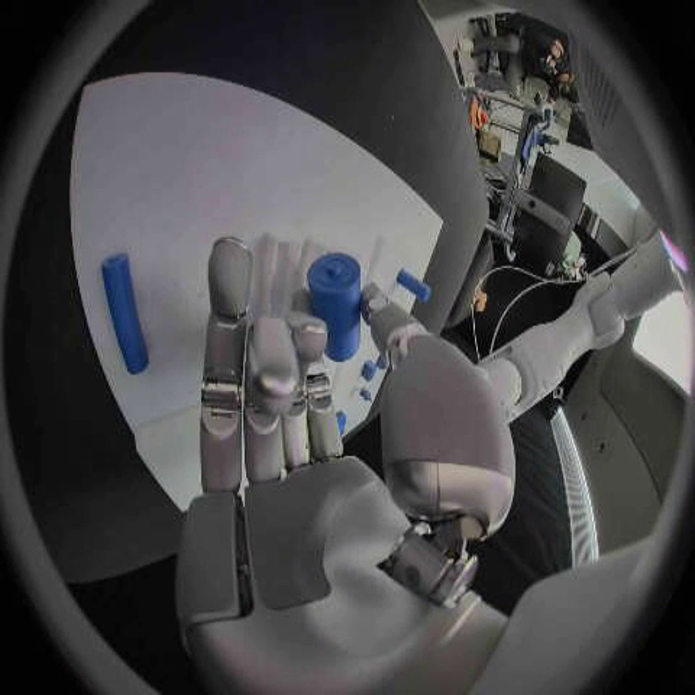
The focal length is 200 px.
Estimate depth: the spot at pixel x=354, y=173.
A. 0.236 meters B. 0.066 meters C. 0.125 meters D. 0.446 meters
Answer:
C
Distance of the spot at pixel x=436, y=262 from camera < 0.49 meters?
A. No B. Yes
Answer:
B
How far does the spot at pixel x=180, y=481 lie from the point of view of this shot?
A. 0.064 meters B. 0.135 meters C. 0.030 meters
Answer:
B
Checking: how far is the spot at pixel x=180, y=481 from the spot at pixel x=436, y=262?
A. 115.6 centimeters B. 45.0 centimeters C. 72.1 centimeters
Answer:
B
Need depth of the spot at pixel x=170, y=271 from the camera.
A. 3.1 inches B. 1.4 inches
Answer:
A
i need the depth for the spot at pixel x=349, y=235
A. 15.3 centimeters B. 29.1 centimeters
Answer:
A
